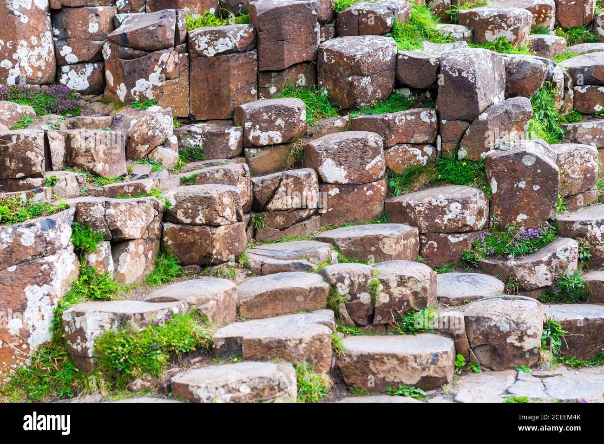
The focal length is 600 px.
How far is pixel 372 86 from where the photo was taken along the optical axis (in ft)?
30.0

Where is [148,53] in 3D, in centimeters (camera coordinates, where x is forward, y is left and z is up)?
(885, 225, 249)

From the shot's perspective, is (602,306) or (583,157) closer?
(602,306)

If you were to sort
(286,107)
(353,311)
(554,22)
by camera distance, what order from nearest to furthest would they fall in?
(353,311)
(286,107)
(554,22)

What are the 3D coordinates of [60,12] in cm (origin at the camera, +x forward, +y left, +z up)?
(920, 369, 321)

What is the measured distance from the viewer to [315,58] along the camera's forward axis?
372 inches

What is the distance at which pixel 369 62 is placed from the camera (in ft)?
29.6

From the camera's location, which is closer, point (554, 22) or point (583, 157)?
point (583, 157)

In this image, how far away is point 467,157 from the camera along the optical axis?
8672mm

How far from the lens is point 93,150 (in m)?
7.45

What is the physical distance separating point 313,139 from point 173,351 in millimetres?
4170

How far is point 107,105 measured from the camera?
9086 mm

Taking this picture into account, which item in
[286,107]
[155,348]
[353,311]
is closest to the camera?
[155,348]

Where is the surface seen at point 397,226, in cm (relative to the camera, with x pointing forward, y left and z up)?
(801, -126, -6)

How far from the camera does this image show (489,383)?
6.06 m

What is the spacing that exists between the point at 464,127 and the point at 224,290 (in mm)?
4482

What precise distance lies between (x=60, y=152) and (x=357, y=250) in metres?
3.85

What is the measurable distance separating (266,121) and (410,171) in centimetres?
222

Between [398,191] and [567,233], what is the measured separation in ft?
7.61

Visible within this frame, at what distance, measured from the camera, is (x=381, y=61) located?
9.07 m

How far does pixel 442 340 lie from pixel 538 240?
8.84 ft

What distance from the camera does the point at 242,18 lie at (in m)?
9.60

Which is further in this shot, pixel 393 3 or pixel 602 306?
pixel 393 3
